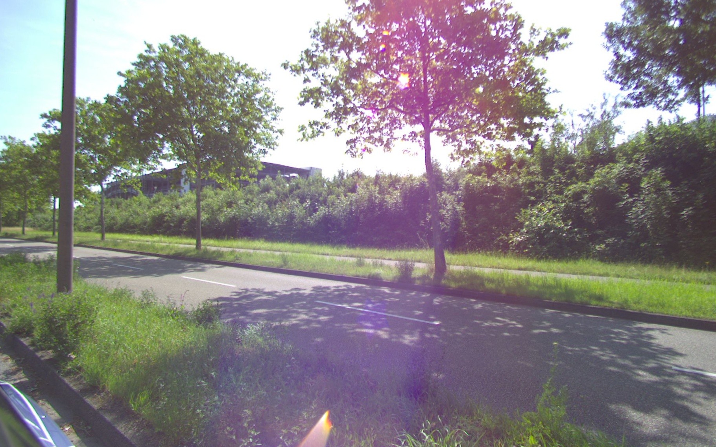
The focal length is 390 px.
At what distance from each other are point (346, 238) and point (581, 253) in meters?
14.3

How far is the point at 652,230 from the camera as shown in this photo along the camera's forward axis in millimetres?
17747

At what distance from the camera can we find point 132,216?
5666 centimetres

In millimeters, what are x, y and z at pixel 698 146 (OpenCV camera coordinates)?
(16494, -3624, 19553)

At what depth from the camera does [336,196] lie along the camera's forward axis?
33.1m

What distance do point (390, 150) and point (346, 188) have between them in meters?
19.6

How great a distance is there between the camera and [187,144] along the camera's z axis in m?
21.0

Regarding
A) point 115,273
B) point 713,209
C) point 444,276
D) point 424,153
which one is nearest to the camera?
point 444,276

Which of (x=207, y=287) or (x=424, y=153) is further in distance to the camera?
(x=424, y=153)

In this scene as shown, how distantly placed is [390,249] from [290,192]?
18.6m

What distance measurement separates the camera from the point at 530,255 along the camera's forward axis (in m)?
19.3

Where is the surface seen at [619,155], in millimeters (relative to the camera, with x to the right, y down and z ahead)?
(14852, -3751, 22782)

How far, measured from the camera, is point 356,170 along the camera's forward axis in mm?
37597

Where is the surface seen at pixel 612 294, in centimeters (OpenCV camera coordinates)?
(534, 145, 842)

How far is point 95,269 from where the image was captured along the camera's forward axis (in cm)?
1436

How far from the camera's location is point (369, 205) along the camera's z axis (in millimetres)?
27259

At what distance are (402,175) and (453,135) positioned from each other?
16.6m

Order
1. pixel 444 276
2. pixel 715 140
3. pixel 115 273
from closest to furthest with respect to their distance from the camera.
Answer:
pixel 444 276, pixel 115 273, pixel 715 140

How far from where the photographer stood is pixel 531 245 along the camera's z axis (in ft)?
67.6

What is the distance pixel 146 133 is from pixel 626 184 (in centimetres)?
2302

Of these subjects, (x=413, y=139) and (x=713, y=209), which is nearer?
(x=413, y=139)

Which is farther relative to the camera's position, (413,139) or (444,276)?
(413,139)

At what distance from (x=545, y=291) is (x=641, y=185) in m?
13.8
